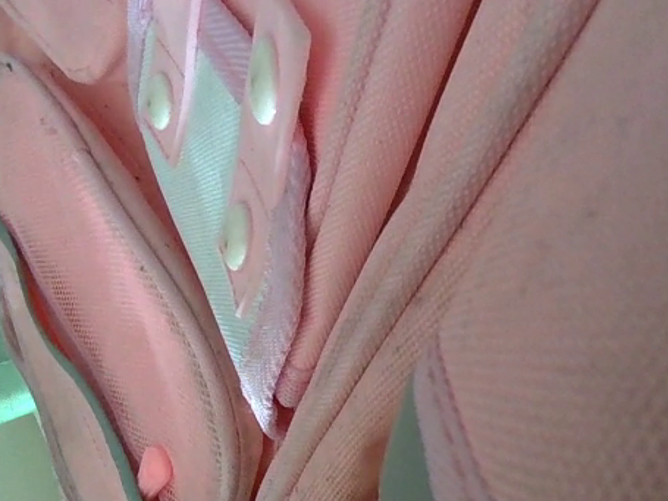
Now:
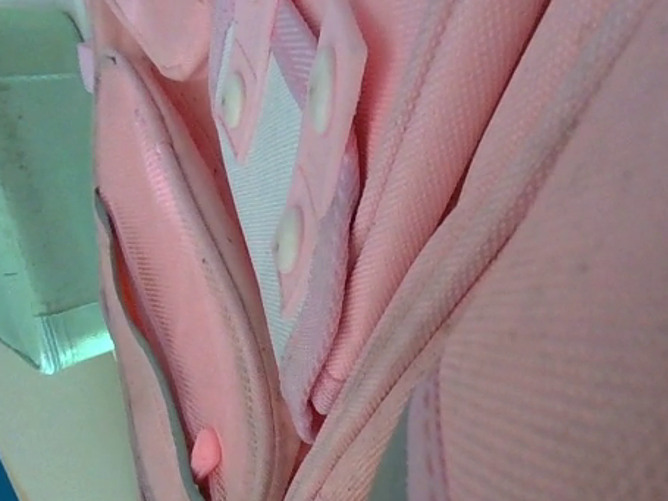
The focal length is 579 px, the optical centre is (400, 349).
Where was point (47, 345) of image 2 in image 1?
out of view
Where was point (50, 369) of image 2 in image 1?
out of view
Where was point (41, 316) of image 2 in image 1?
out of view
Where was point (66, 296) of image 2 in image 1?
out of view
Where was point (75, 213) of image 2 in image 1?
out of view
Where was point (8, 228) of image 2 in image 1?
out of view
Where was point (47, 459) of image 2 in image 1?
out of view
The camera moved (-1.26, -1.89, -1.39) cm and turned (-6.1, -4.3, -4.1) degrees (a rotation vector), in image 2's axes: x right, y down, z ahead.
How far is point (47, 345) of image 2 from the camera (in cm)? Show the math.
In image 1: out of view, so can't triangulate
Depth by eye ≈ 42.1 cm
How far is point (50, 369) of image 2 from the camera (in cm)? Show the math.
In image 1: out of view, so can't triangulate
Depth by eye ≈ 43.5 cm
